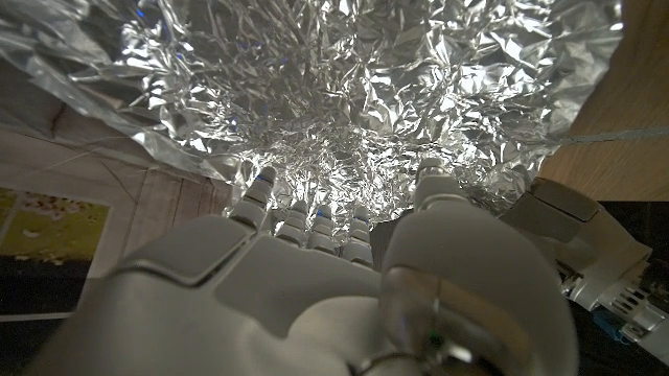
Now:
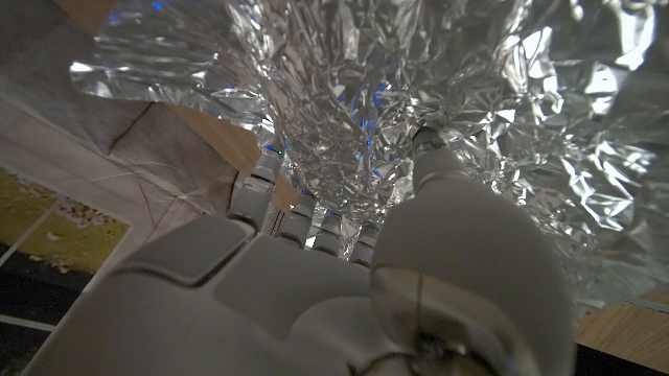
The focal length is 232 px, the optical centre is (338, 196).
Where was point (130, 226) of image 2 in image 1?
[109, 207]
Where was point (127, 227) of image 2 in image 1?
[106, 208]
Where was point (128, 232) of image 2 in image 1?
[110, 213]
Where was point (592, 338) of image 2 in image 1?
hidden
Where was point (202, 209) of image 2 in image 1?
[179, 176]
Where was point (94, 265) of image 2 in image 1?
[88, 251]
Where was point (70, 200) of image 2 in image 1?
[32, 194]
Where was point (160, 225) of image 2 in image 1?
[140, 199]
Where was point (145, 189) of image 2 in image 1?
[111, 167]
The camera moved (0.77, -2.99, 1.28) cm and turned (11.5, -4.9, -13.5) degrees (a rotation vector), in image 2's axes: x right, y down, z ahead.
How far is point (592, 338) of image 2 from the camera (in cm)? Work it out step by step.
Same point in image 1: hidden, so can't triangulate
Estimated depth ~ 35.8 cm
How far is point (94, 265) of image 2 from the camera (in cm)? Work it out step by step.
Same point in image 1: (88, 251)
Lens distortion: small
Corrected for the turn = (88, 251) rotated by (-11.5, 4.9, 13.5) degrees = (108, 239)
Disparity in y = 239 - 265 = -26 px
Pixels from centre = 239 - 196 = 43 px
Depth = (focal length * move down - pixels from centre * move ahead) / disparity = (232 * (-2.99) - 43 * 1.28) / (-26) = (-693.68 - 55.04) / (-26) = -748.72 / (-26) = 28.8 cm
